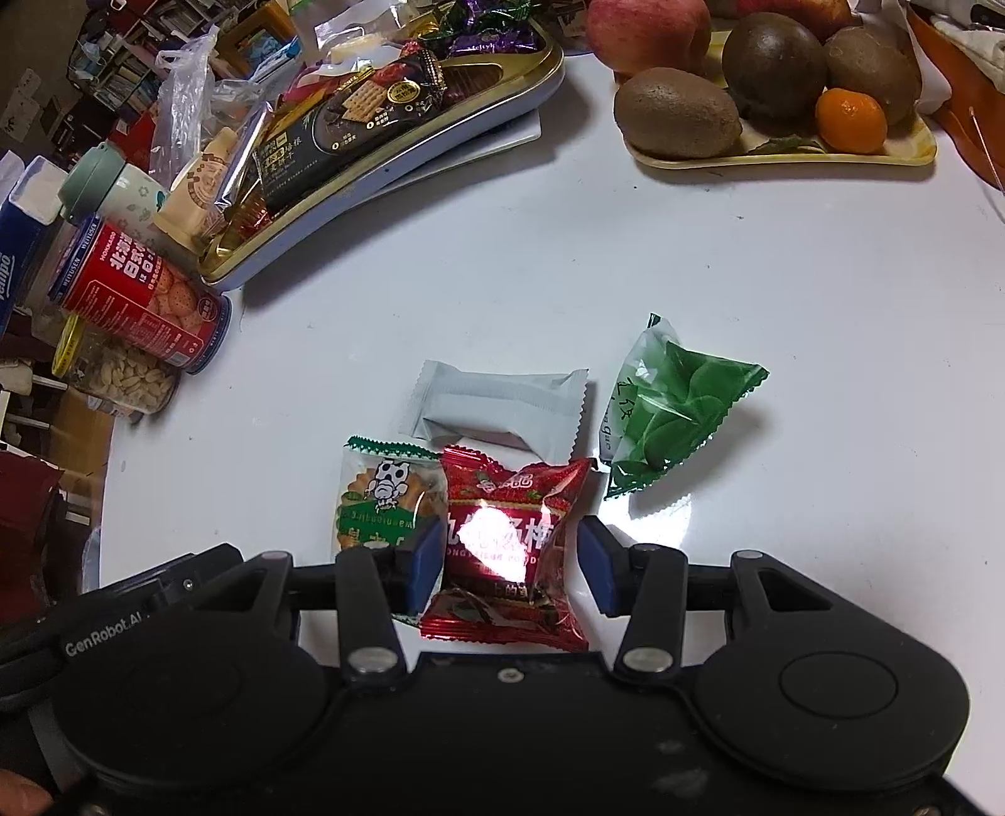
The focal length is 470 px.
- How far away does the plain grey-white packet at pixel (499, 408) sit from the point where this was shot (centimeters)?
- roughly 18.4 centimeters
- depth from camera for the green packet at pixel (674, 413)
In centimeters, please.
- roughly 14.8 centimeters
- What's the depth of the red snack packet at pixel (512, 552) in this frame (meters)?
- roughly 0.150 meters
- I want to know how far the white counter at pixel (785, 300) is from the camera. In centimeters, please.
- roughly 17.3 centimeters
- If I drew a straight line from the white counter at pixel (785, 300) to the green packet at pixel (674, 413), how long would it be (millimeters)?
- roughly 84 millimeters
